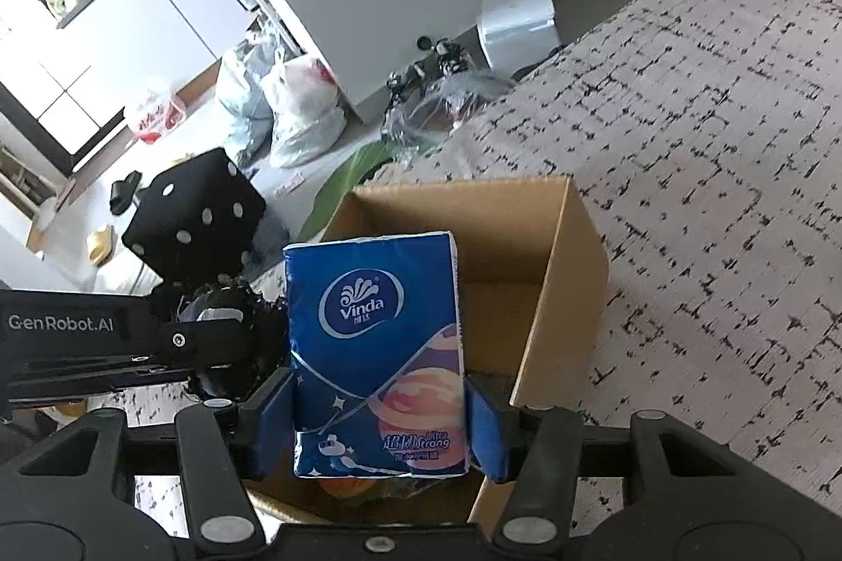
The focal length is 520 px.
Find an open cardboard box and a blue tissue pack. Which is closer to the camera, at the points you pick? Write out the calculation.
Open cardboard box: at (566, 245), depth: about 22.8 cm
Blue tissue pack: at (380, 355), depth: about 12.7 cm
Compare the depths: 12.7 < 22.8
Closer to the camera: blue tissue pack
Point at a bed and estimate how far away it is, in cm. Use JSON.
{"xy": [711, 149], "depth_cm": 31.1}
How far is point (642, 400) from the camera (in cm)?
24.5
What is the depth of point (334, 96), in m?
1.35
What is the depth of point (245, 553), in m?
0.05
